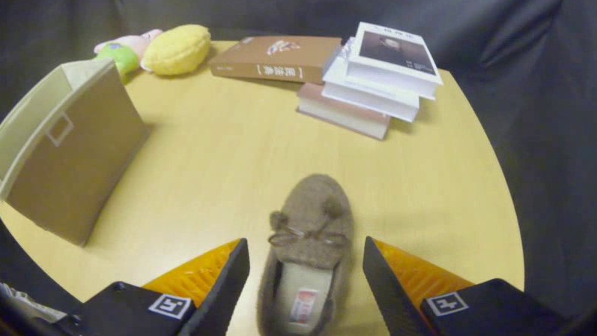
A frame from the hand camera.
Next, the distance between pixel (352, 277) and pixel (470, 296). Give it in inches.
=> 8.8 inches
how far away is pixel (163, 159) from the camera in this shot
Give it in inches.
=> 14.8 inches
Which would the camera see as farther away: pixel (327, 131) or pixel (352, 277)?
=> pixel (327, 131)
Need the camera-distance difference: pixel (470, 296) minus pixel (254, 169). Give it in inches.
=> -11.9 inches
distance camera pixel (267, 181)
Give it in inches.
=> 14.0 inches
